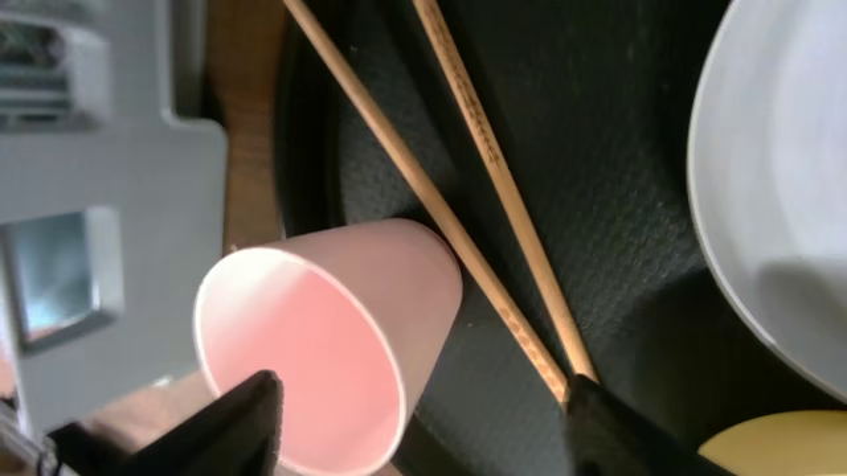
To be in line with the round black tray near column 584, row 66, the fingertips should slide six centimetres right.
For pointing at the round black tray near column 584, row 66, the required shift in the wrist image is up.
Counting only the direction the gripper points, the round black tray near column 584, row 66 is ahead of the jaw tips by nine centimetres.
